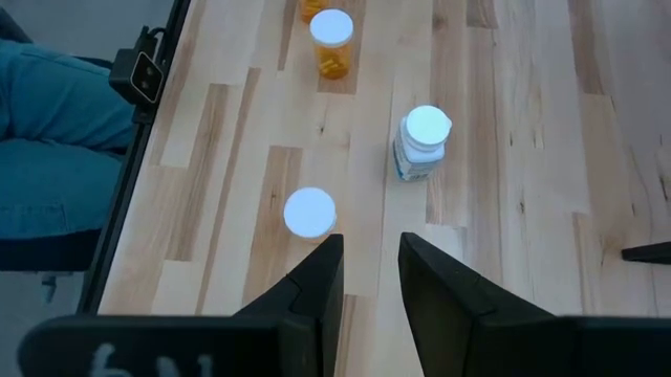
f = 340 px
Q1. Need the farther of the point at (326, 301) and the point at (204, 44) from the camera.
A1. The point at (204, 44).

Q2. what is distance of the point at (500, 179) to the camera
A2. 0.373 m.

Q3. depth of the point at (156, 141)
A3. 0.392 m.

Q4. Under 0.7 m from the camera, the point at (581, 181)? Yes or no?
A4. Yes.

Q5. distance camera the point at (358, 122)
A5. 0.397 m.

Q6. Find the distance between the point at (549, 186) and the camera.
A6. 0.369 m.

